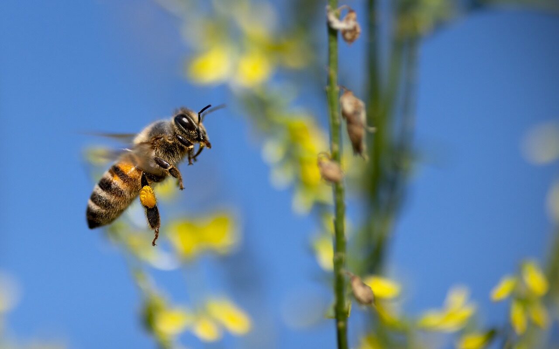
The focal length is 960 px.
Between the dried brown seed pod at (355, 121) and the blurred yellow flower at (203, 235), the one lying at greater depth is the blurred yellow flower.
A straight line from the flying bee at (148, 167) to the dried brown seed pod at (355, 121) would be three centimetres long.
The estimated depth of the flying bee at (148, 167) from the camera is nine centimetres.
